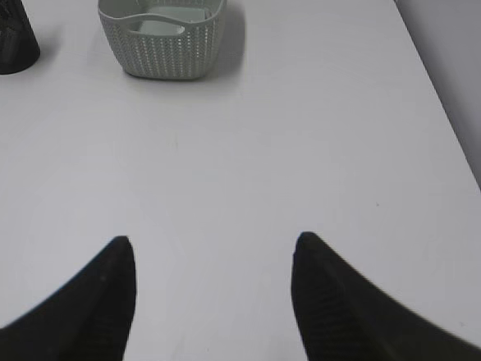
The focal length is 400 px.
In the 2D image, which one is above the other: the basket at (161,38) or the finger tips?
The basket at (161,38) appears above the finger tips in the 2D image.
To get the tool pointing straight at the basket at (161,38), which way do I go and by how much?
Move 0.055 m to the left and 0.031 m up.
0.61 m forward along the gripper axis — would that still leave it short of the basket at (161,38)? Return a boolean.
False
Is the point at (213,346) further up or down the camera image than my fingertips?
In the camera image, the point at (213,346) appears further down.
